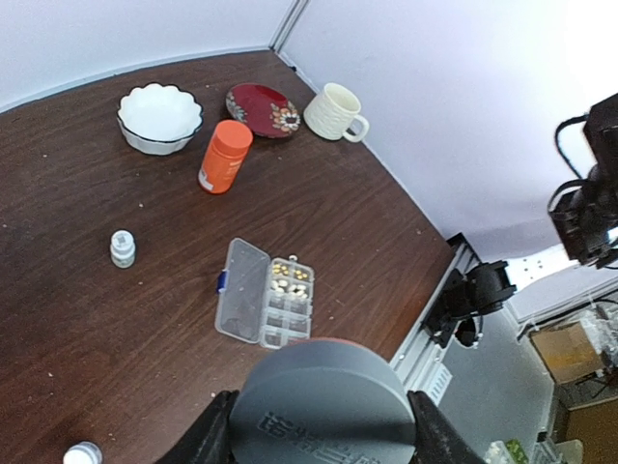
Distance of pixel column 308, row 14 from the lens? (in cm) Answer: 71.0
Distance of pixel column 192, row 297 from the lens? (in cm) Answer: 38.7
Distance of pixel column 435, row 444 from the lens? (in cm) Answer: 6.5
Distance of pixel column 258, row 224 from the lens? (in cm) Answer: 48.8
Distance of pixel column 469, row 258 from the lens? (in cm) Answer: 74.2
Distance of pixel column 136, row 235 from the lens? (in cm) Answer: 38.3
